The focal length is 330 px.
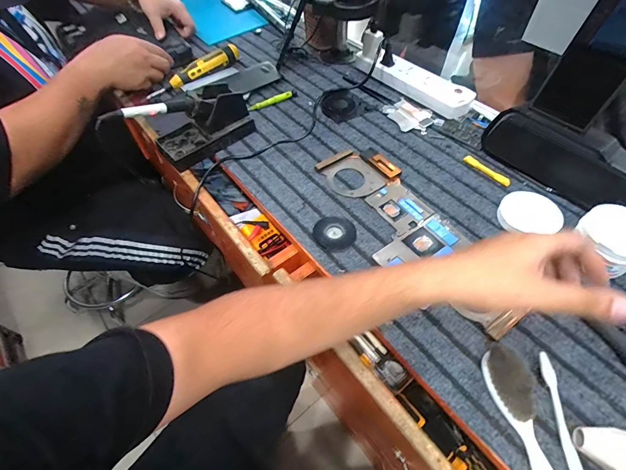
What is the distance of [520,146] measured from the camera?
52.2cm

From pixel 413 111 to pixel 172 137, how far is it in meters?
0.444

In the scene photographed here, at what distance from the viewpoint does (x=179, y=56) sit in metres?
0.771

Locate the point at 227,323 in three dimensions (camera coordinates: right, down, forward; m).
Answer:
(-0.078, 0.081, 0.306)

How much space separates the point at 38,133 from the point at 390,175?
24.48 inches

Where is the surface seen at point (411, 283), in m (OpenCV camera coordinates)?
(0.082, 0.040, 0.278)

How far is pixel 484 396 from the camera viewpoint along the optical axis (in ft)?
1.145

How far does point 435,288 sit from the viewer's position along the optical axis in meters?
0.272

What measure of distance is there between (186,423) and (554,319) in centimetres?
53.7

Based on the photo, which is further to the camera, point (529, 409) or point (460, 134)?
point (460, 134)

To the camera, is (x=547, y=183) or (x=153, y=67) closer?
(x=547, y=183)

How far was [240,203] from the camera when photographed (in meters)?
0.751

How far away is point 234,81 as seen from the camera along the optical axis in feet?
2.247

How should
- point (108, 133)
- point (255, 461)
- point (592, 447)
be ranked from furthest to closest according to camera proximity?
point (108, 133)
point (255, 461)
point (592, 447)

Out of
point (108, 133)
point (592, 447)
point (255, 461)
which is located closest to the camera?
point (592, 447)

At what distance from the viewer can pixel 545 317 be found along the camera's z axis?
0.396m

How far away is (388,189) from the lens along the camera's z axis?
1.699 feet

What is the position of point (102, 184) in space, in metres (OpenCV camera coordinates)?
(-0.507, -0.120, 0.804)

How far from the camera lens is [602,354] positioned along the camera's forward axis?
369 millimetres

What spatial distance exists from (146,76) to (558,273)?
78.6cm

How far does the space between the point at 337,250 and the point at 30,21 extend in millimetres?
851

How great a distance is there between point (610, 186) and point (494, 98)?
1.043 ft

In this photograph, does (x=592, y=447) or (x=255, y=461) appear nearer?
(x=592, y=447)
